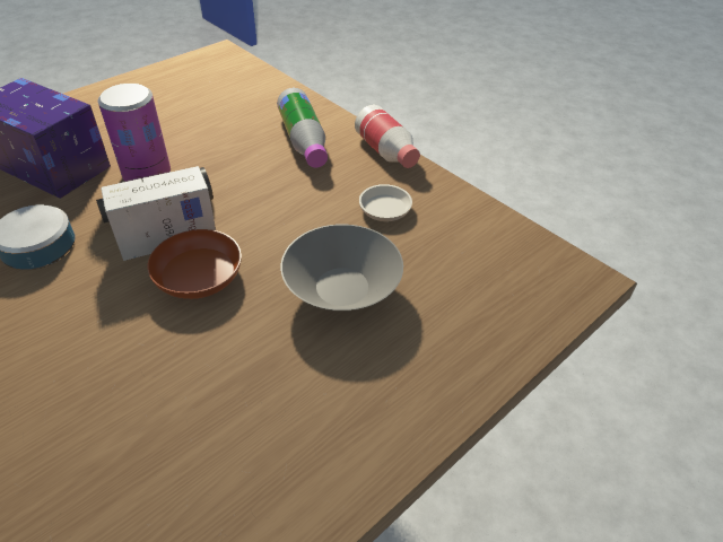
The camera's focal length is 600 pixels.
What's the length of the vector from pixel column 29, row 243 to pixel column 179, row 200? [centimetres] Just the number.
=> 17.5
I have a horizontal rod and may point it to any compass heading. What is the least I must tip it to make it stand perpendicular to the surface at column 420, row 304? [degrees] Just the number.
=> 90
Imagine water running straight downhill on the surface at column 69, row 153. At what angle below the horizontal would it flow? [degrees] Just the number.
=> 90
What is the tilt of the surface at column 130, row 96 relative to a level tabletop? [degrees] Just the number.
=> 0
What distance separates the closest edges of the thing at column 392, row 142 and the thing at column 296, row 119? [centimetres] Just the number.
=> 4.9
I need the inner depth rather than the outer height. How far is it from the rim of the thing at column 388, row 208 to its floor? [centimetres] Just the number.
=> 1.1
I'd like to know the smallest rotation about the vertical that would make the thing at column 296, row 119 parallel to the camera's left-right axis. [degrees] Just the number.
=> 73
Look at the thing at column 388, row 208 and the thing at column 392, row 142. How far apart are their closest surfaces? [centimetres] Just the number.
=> 4.3
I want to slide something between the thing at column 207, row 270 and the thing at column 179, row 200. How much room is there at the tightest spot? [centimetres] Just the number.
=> 0.5
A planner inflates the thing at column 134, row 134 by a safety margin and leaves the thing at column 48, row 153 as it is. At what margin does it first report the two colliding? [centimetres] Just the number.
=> 2.5
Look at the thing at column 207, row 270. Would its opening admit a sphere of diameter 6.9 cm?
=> Yep
